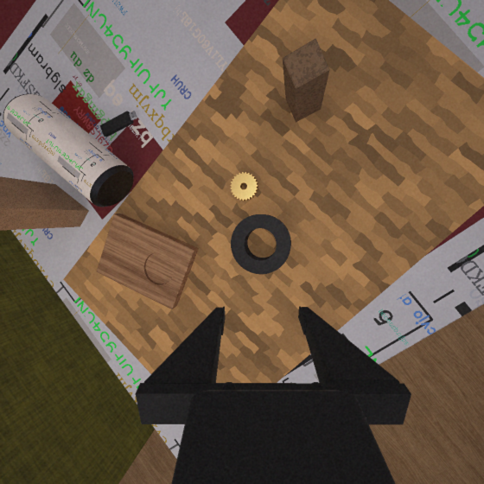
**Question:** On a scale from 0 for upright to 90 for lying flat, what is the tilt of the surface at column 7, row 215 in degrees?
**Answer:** approx. 0°

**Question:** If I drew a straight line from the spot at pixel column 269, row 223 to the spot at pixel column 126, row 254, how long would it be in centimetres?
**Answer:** approx. 17 cm

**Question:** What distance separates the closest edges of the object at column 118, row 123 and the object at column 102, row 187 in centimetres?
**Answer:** approx. 1 cm

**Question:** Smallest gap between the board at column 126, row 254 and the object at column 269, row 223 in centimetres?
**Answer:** approx. 4 cm

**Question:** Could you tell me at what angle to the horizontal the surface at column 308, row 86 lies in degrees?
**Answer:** approx. 89°

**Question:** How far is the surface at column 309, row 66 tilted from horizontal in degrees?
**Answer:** approx. 0°

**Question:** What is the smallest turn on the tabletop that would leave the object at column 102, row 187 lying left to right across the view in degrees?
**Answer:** approx. 38°

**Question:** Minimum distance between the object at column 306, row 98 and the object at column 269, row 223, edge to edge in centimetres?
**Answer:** approx. 9 cm

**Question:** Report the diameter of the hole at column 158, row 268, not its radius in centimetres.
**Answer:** approx. 4 cm

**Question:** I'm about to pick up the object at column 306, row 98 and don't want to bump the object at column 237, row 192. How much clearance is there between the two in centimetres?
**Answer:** approx. 7 cm

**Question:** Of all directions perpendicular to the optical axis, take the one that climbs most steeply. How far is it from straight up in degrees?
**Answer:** approx. 77°

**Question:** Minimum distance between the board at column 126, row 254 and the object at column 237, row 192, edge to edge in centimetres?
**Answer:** approx. 7 cm

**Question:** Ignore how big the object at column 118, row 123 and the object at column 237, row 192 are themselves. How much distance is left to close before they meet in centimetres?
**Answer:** approx. 13 cm

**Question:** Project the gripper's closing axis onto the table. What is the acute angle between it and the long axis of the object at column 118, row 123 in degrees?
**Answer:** approx. 20°

